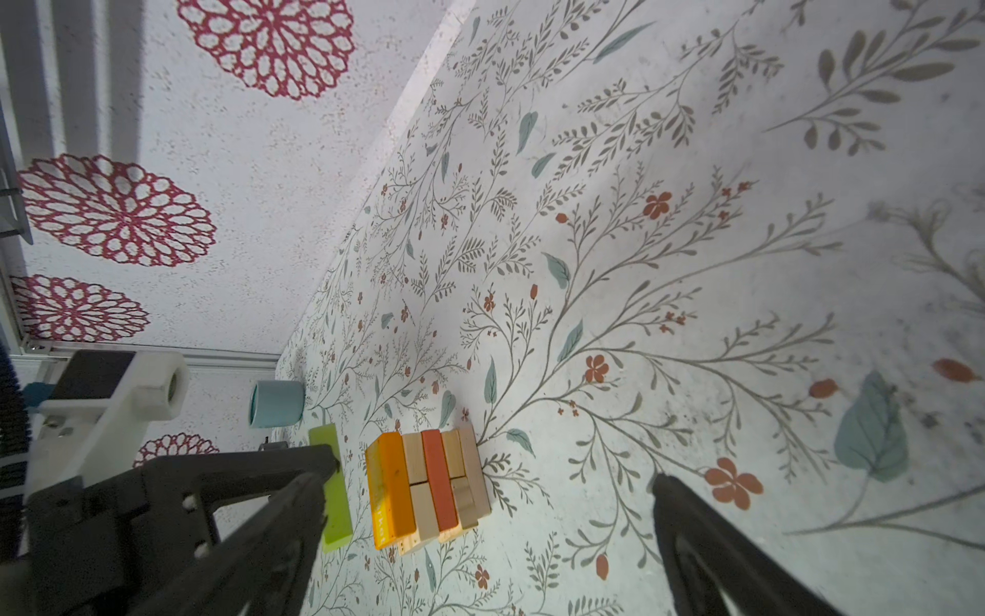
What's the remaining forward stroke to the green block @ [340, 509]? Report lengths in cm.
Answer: 6.3
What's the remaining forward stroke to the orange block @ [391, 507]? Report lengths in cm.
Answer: 7.0
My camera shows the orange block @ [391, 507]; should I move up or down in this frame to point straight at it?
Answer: down
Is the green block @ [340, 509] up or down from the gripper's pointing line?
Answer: down
